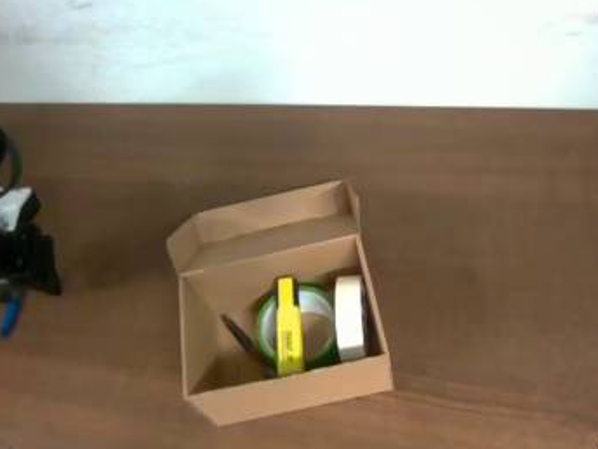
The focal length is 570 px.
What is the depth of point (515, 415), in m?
0.556
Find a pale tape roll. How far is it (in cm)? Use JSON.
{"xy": [346, 286], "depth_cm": 56.3}
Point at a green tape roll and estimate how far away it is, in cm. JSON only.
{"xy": [317, 301], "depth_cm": 60.4}
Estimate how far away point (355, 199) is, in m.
0.661
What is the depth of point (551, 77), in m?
0.706
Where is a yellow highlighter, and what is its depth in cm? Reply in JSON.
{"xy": [289, 326], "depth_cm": 57.1}
